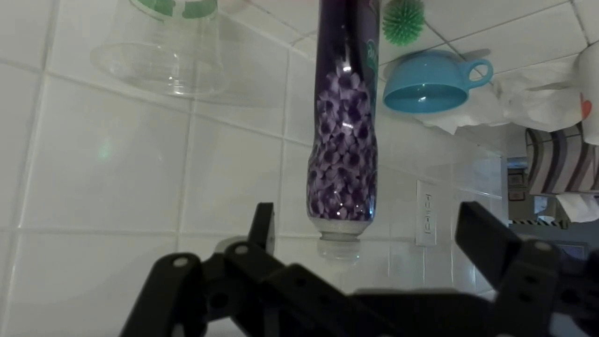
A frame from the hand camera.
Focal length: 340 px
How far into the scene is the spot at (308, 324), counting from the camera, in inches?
3.2 inches.
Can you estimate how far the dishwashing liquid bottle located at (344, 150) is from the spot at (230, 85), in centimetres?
17.8 centimetres.
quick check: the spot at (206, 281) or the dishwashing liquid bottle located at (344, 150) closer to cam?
The spot at (206, 281).
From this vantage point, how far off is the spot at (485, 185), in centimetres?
82.0 centimetres.
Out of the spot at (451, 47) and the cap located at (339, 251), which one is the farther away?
The spot at (451, 47).
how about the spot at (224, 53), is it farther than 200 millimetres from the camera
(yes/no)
Yes.
